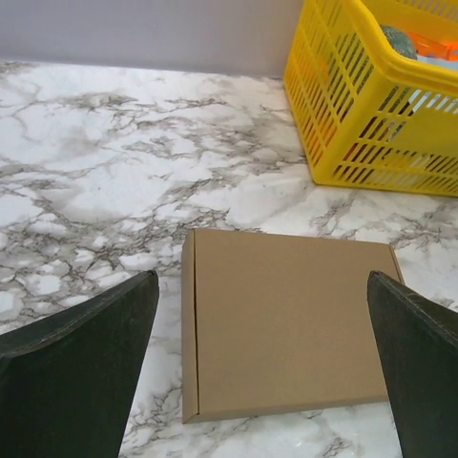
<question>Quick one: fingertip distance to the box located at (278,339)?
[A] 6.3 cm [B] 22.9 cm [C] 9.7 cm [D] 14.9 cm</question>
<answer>[B] 22.9 cm</answer>
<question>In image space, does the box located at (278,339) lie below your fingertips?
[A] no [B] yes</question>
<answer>[B] yes</answer>
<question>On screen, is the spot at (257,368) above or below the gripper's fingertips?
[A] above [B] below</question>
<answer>[B] below</answer>
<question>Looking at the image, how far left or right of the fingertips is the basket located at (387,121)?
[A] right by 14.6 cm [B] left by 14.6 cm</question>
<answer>[A] right by 14.6 cm</answer>
